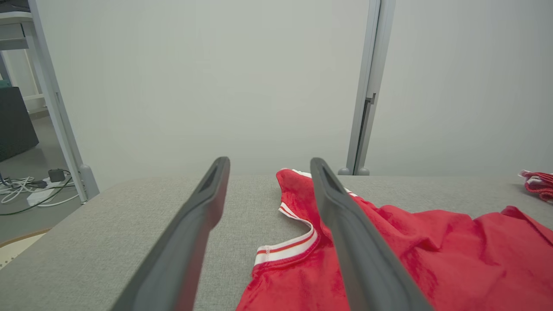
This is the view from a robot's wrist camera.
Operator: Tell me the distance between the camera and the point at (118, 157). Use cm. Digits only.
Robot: 79.1
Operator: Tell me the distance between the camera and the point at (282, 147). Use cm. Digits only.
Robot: 75.2
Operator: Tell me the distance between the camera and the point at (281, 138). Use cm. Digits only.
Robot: 73.9
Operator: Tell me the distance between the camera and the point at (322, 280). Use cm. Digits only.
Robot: 21.4
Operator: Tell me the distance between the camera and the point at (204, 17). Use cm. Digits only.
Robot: 60.8
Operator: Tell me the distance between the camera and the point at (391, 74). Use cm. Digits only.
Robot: 65.1
